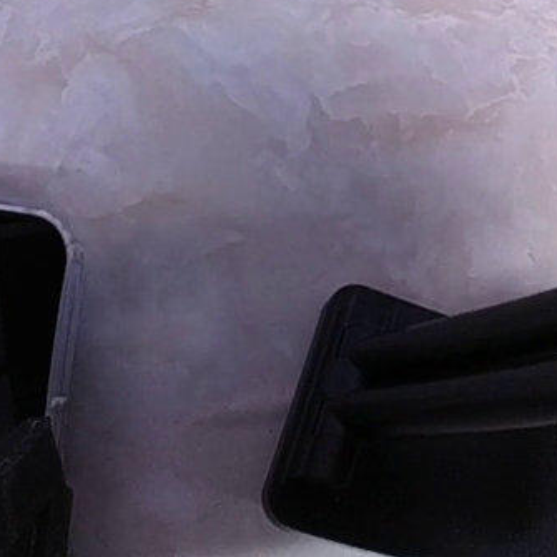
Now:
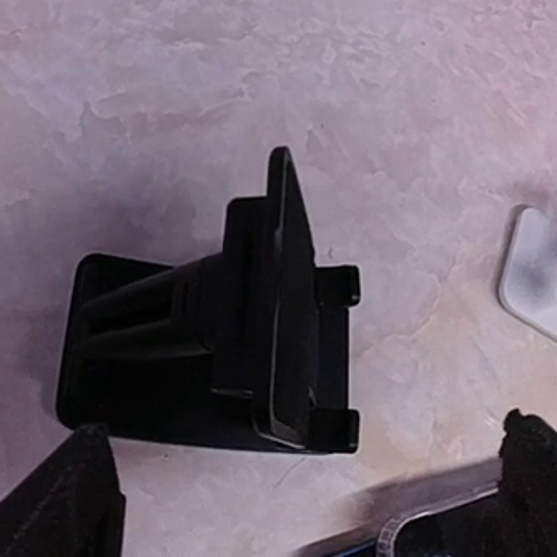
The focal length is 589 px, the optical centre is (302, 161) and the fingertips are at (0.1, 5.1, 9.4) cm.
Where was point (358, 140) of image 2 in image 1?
out of view
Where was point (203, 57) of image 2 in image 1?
[460, 36]
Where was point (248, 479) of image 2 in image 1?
out of view
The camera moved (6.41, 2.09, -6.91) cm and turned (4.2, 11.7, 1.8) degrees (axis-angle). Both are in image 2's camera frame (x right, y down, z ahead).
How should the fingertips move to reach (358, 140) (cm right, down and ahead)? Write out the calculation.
Match in image 1: out of view, so can't triangulate
Depth by eye: about 30.3 cm
Right of the camera = (x - centre x) * depth / focal length = (358 - 302) * 30.3 / 589 = 2.9 cm
Down from the camera = (y - centre y) * depth / focal length = (140 - 161) * 30.3 / 589 = -1.1 cm
Offset = (right, down, depth) - fingertips = (2.9, -1.1, 30.3) - (0.1, 5.1, 9.4) = (2.8, -6.2, 20.9) cm
Between the fingers? no
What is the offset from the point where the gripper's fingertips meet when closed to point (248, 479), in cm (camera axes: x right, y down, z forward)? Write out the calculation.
Match in image 1: out of view, so can't triangulate
Depth by eye: about 20.5 cm
Right of the camera: about -2.1 cm
Down from the camera: about 12.3 cm
Offset = (right, down, depth) - fingertips = (-2.1, 12.3, 20.5) - (0.1, 5.1, 9.4) = (-2.2, 7.2, 11.1) cm
Between the fingers? no
